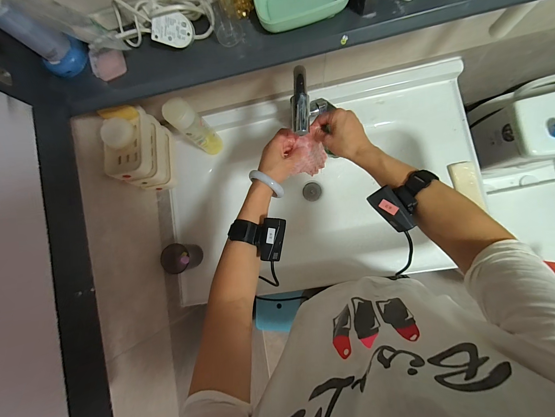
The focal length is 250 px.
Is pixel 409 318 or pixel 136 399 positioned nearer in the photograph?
pixel 409 318

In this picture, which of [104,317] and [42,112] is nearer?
[42,112]

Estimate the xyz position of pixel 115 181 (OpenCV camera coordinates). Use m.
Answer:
(-0.334, -0.056, 0.506)

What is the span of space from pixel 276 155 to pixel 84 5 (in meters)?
0.346

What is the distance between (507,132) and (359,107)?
1.381 feet

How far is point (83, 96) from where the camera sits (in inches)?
15.48

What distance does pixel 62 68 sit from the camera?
0.373m

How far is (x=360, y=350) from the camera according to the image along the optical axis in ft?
1.102

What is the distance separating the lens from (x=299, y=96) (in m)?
0.410

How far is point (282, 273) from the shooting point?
789mm

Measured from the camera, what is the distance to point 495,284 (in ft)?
0.853

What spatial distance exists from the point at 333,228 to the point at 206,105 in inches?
19.98

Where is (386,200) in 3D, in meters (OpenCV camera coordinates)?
(0.154, -0.012, 0.349)

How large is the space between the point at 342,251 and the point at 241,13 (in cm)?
63.1

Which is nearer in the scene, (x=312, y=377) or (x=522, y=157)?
(x=312, y=377)

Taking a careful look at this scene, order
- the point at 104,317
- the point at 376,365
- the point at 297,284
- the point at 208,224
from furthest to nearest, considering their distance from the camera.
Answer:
the point at 297,284, the point at 208,224, the point at 104,317, the point at 376,365

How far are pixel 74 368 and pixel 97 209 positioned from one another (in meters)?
0.259

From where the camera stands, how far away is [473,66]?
63.5 centimetres

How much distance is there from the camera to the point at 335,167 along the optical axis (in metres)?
0.780

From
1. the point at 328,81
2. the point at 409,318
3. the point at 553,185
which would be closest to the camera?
the point at 409,318

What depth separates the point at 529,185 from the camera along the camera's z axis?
93.4cm

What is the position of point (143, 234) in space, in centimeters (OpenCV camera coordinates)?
(-30.1, 5.8, 55.1)

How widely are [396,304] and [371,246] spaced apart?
306 mm
